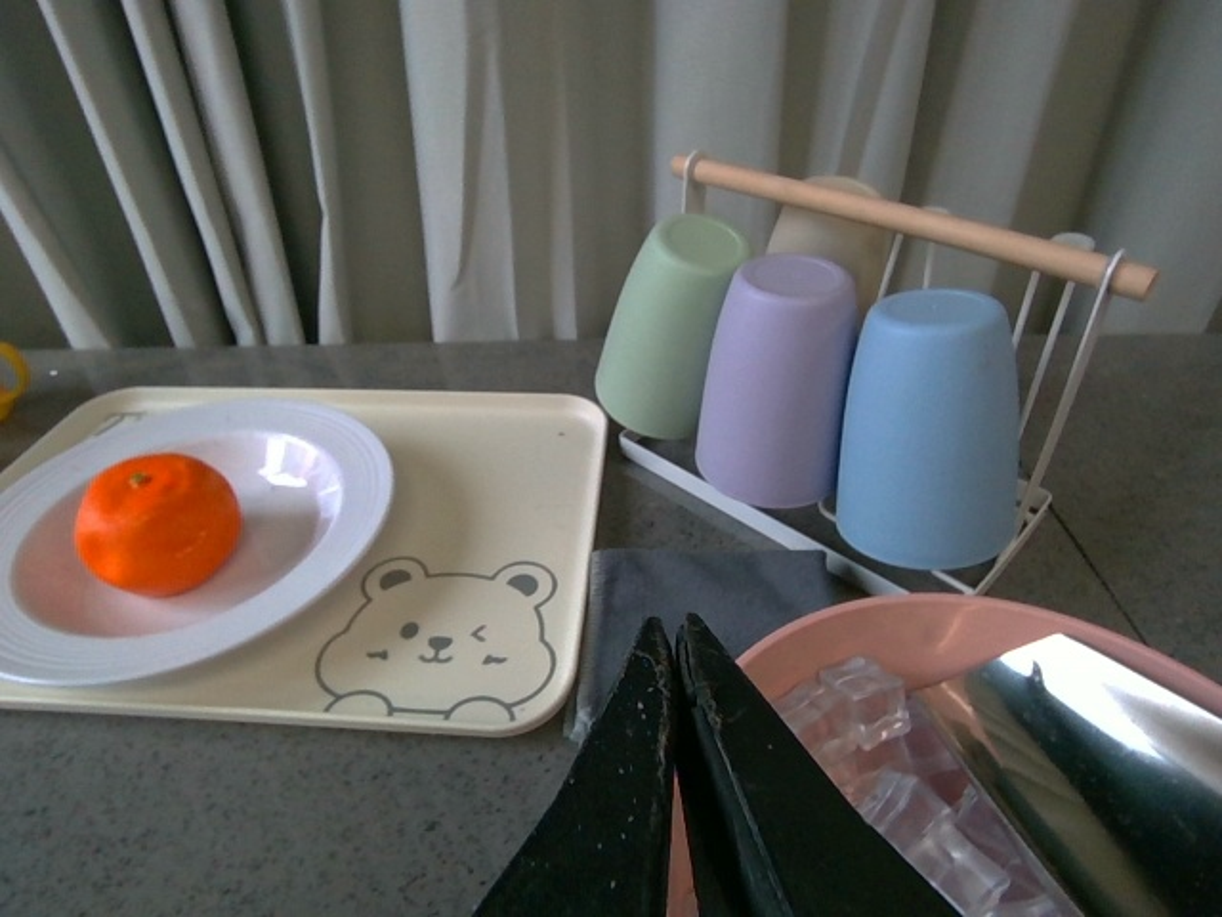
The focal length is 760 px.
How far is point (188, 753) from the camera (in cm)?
32.3
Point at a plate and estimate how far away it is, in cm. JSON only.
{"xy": [308, 469], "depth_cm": 46.0}
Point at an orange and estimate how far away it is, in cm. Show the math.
Location: (159, 516)
Edges: (158, 453), (158, 595)
Apparent span = 595 - 453 = 142 px
True span ≈ 7.3 cm
Distance = focal length * true span / apparent span = 760 * 7.3 / 142 = 39.1 cm
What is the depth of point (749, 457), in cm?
36.4
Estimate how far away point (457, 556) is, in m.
0.42
